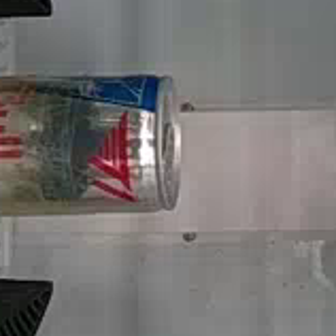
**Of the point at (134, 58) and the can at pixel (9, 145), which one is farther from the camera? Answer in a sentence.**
Of the can at pixel (9, 145) and the point at (134, 58), the more distant from the viewpoint is the point at (134, 58).

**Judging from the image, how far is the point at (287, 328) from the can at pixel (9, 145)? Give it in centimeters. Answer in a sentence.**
As the crow flies, the point at (287, 328) to the can at pixel (9, 145) is 23.9 centimeters.

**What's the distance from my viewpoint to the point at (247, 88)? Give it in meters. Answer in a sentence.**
The estimated depth of the point at (247, 88) from the camera is 0.323 meters.

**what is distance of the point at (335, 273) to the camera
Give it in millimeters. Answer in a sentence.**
From the lens, the point at (335, 273) is about 311 millimeters away.

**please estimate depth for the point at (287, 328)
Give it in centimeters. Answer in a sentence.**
Measured from the camera, the point at (287, 328) is 31.8 centimeters away.

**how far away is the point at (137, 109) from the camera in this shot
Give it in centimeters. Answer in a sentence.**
Seen from the camera, the point at (137, 109) lies at a depth of 15.7 centimeters.

